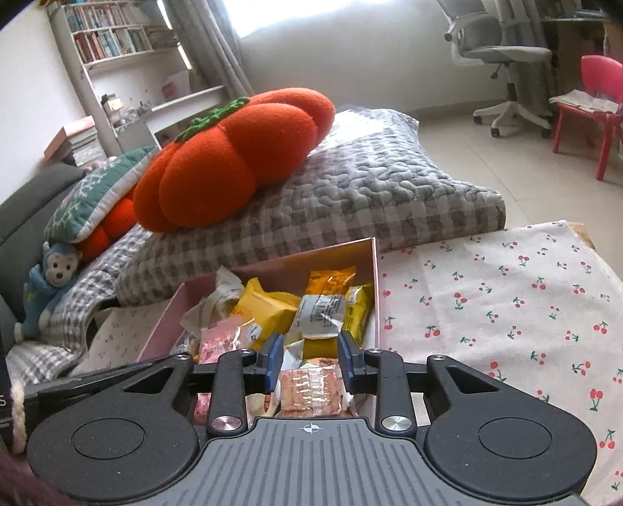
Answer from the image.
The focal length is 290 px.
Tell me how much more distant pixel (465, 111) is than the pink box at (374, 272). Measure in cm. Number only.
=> 143.6
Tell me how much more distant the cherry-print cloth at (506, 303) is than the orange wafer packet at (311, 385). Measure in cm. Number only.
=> 4.7
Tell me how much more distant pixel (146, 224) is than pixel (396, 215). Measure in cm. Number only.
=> 9.4
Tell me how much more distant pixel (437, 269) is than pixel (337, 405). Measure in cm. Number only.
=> 12.4
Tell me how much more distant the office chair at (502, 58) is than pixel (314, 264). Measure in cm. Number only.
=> 61.0
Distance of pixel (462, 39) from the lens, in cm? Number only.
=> 103.1
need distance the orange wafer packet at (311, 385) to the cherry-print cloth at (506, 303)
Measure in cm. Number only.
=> 18.2
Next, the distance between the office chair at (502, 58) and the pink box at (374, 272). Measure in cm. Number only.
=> 152.7
